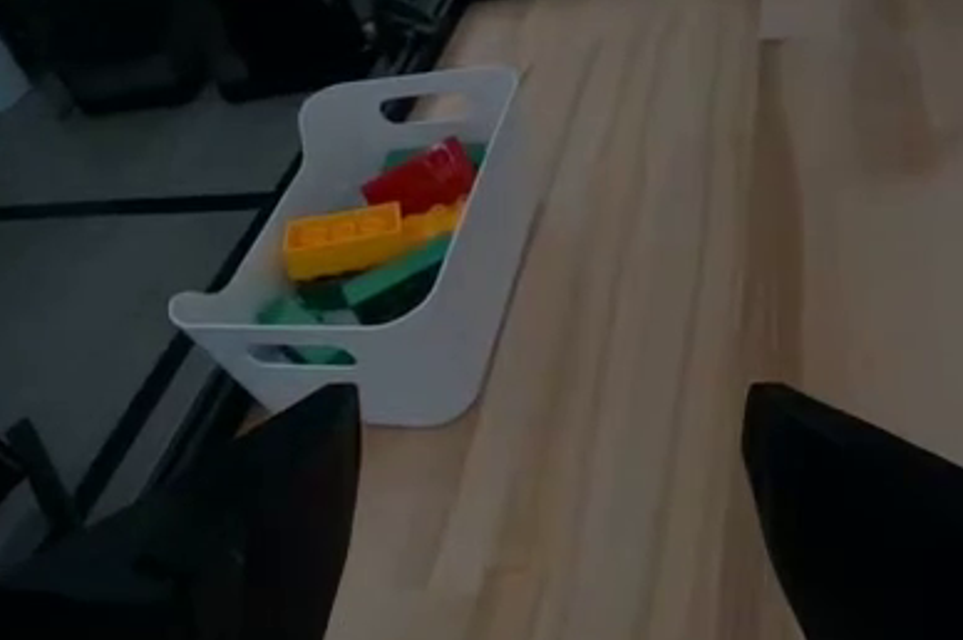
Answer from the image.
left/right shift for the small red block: 48mm left
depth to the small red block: 463mm
